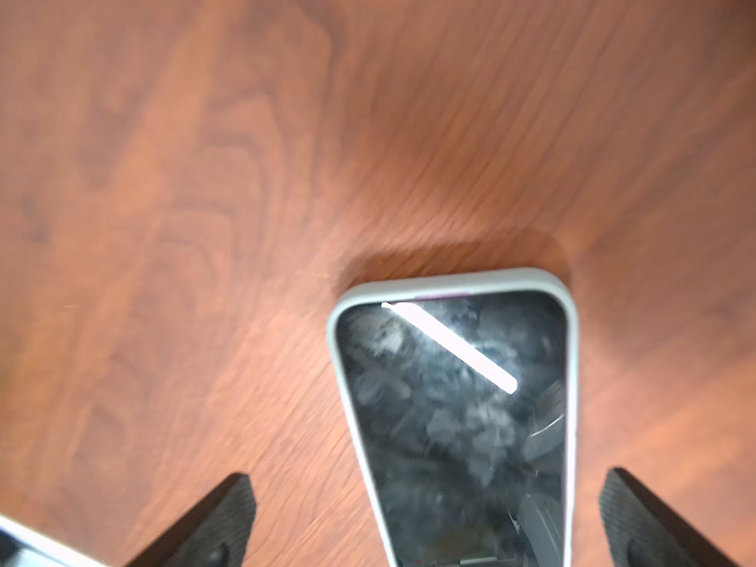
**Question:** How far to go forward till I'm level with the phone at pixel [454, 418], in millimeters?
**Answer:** 28mm from the fingertips.

